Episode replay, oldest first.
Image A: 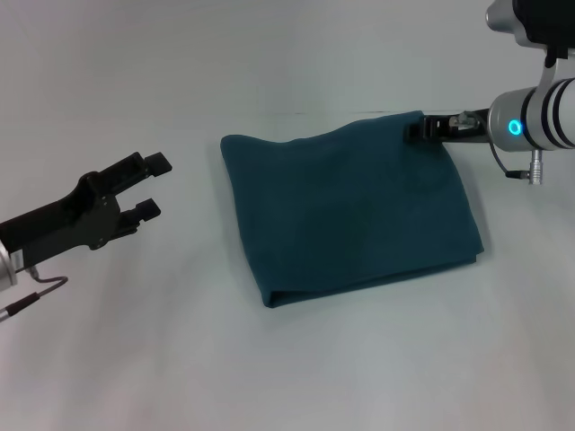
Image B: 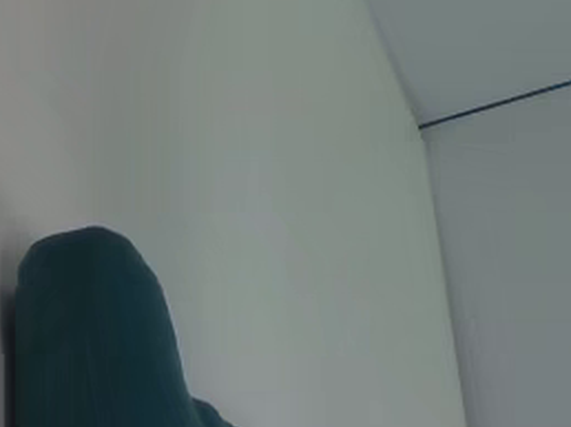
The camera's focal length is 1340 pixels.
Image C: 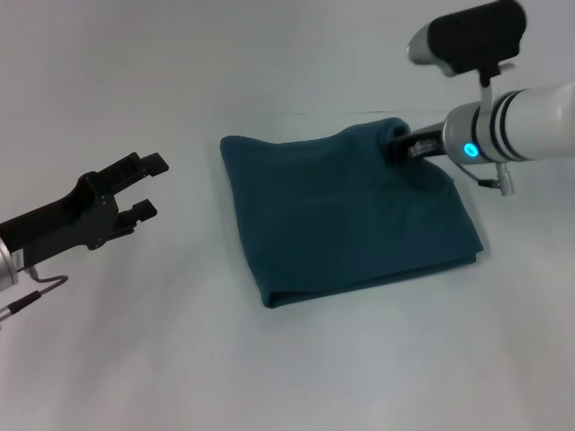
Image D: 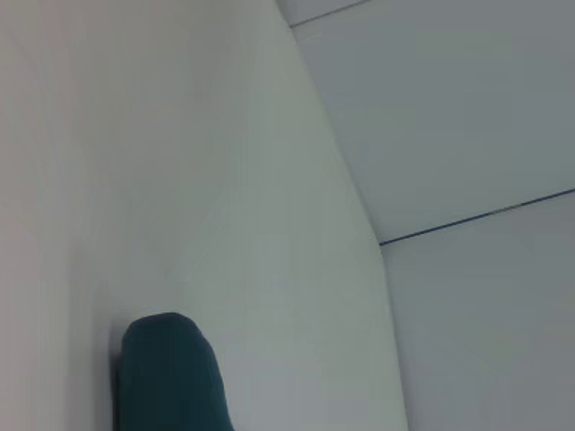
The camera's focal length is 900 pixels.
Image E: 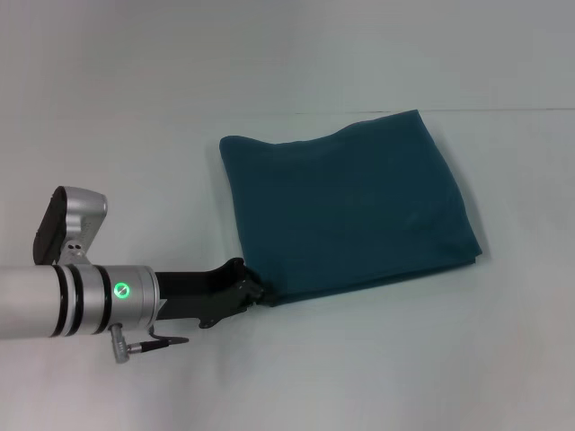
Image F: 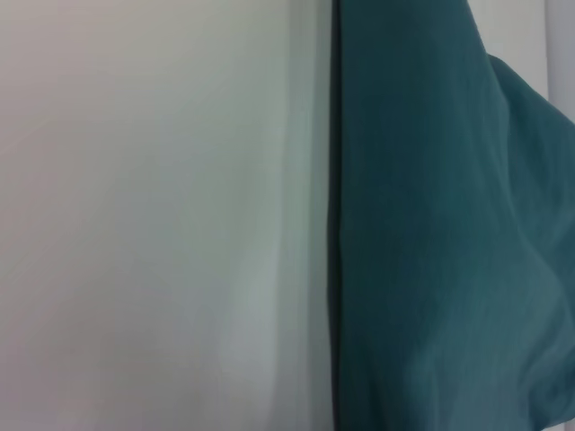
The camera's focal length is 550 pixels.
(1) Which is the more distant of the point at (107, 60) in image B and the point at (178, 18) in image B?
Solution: the point at (178, 18) in image B
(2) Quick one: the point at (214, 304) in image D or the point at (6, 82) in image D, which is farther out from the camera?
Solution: the point at (214, 304) in image D
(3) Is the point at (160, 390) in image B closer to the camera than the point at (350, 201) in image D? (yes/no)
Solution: yes
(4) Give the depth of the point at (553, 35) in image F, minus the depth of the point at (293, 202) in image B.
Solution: 17 centimeters
